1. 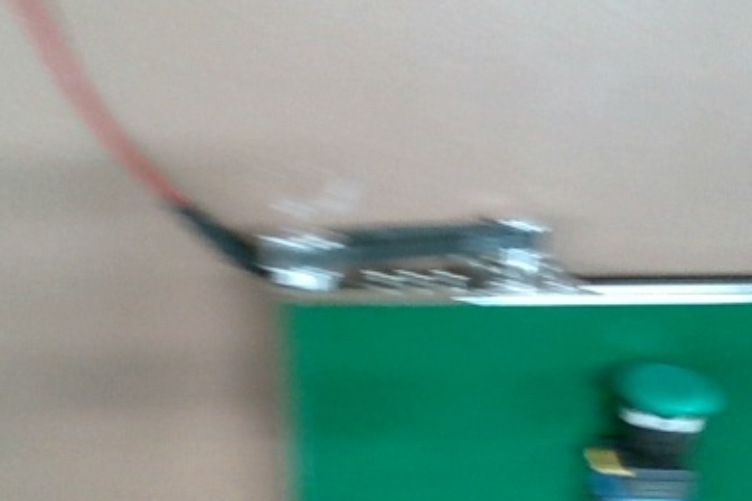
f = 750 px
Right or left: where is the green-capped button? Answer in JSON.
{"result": "right"}
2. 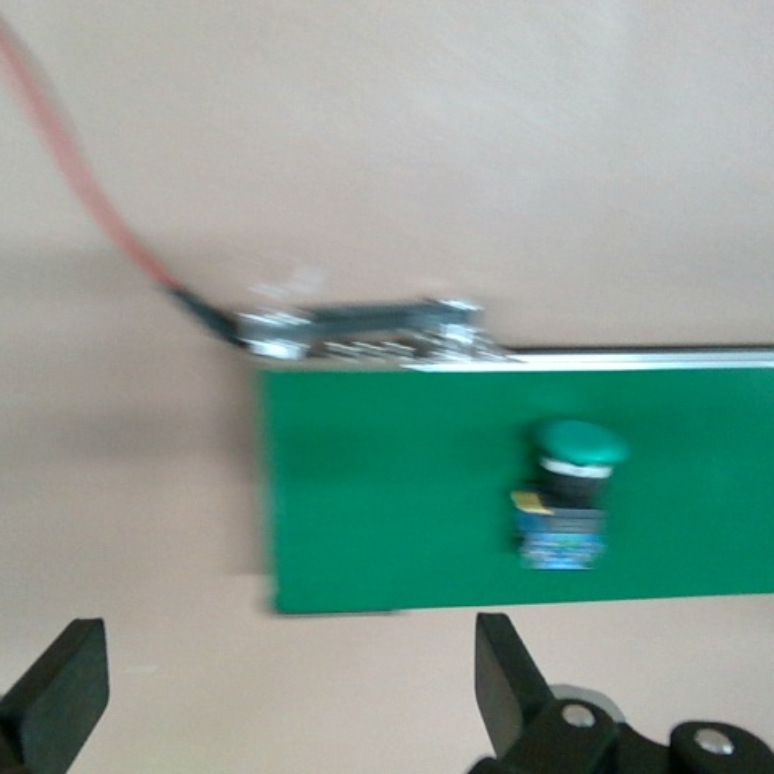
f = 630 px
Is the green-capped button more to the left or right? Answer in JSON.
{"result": "right"}
